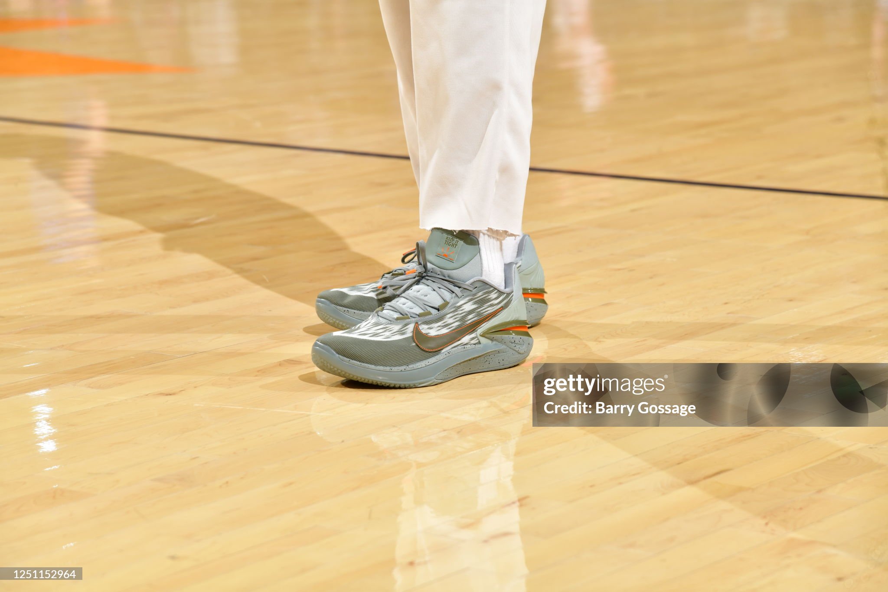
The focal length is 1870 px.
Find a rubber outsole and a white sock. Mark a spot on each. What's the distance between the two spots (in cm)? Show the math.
Rubber outsole: pixel (436, 371), depth: about 232.3 cm
White sock: pixel (492, 255), depth: about 242.2 cm
Gap in the image plane: about 16.4 cm
Depth gap = 242.2 - 232.3 = 9.9 cm
Total distance = sqrt(gap in the image plane^2 + depth gap^2) = sqrt(16.4^2 + 9.9^2) = 19.2 cm
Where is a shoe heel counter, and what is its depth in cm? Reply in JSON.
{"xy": [510, 311], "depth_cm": 240.0}
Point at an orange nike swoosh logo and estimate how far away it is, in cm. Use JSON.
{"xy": [449, 335], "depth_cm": 234.7}
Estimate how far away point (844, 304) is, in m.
2.590
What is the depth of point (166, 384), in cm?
231.7
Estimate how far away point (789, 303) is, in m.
2.601
